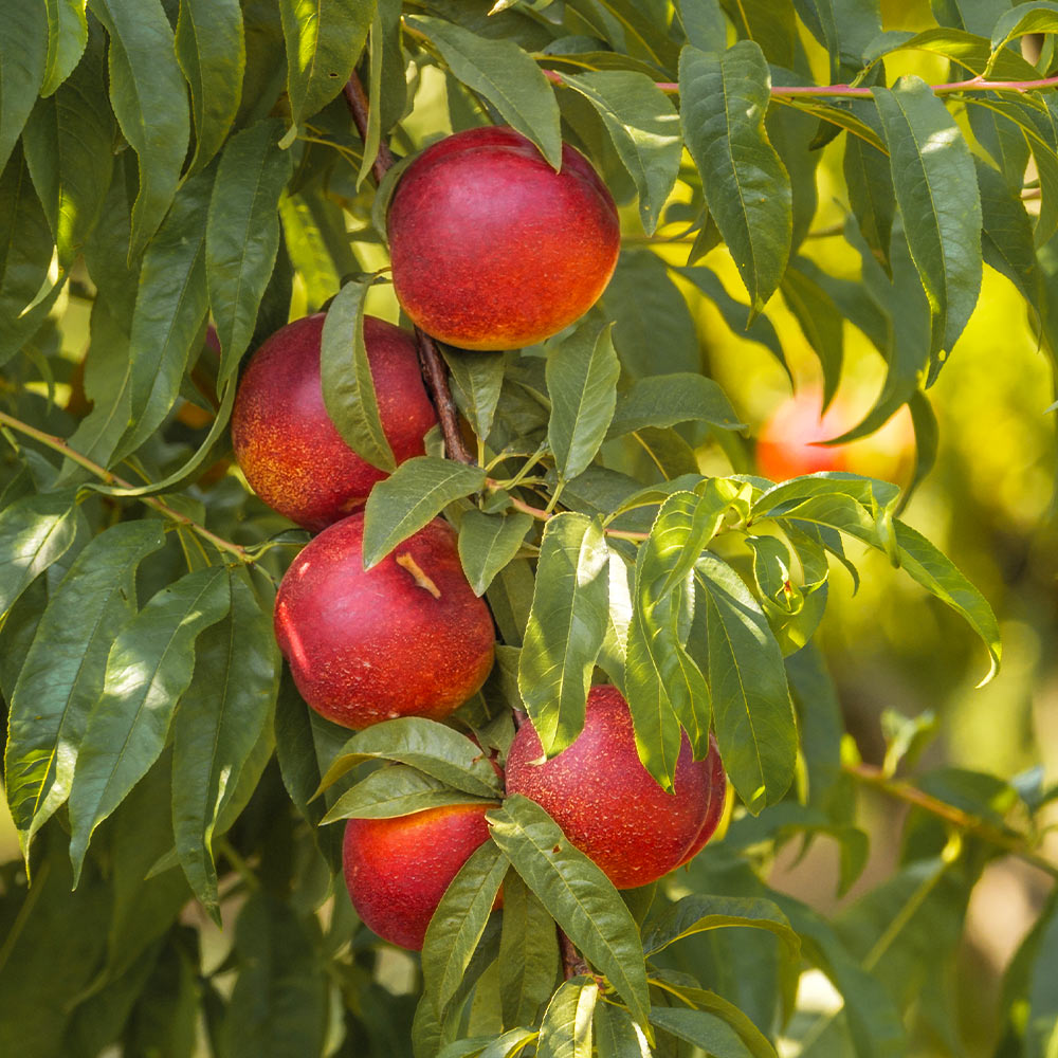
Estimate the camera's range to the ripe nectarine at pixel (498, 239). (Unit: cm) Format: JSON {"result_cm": 54.0}
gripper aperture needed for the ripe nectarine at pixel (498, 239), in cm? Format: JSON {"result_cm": 6.8}
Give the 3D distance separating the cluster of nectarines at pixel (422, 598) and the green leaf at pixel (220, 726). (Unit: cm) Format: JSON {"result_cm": 7.3}
